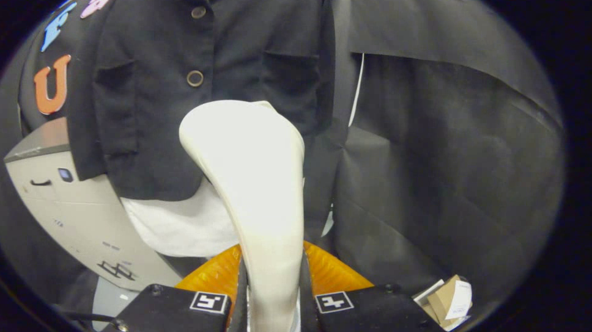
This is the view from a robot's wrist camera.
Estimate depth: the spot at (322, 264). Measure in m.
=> Approximately 0.103 metres.
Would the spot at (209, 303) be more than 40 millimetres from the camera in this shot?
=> Yes
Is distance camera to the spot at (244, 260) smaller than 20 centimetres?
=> Yes
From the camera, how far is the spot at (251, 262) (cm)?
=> 9.9 centimetres or so.
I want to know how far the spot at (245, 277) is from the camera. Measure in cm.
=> It's about 8.9 centimetres away.
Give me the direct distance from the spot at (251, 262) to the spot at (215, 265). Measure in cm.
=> Straight line: 2.1 centimetres.
